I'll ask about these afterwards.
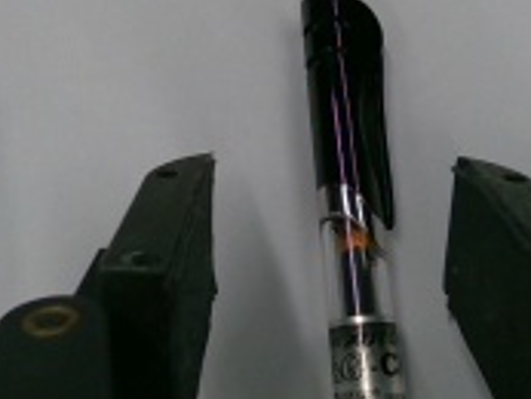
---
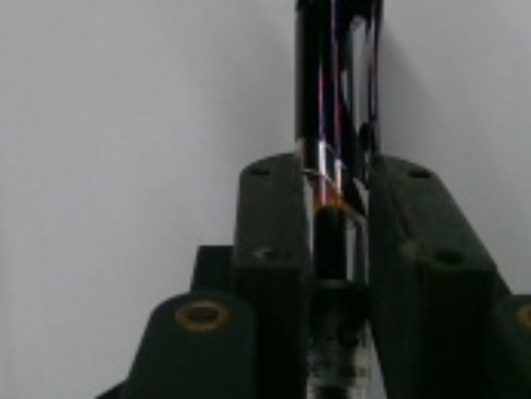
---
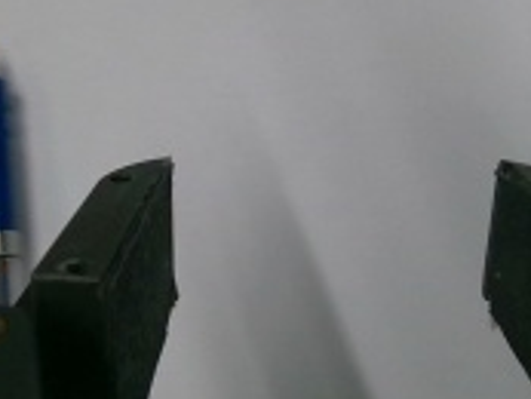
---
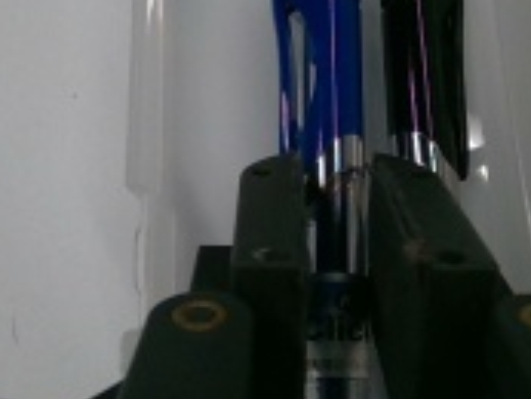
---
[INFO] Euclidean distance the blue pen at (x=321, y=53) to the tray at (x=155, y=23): 46 millimeters.
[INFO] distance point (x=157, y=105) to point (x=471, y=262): 74 millimeters.
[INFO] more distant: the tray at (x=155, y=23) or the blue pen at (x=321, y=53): The tray.
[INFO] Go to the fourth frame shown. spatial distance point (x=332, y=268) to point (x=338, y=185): 12 millimeters.
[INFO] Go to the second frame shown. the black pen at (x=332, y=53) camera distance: 97 millimeters.
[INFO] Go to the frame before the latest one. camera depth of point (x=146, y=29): 181 millimeters.
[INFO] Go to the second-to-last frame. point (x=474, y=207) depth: 158 millimeters.
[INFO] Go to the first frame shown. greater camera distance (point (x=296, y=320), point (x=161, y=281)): Point (x=296, y=320).
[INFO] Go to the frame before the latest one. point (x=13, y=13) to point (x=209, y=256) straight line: 92 millimeters.
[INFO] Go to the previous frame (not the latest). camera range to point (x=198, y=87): 174 millimeters.
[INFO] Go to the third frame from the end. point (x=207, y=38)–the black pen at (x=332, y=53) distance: 61 millimeters.
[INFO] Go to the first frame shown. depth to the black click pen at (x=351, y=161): 121 millimeters.
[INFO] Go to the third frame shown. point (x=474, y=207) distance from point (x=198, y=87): 76 millimeters.
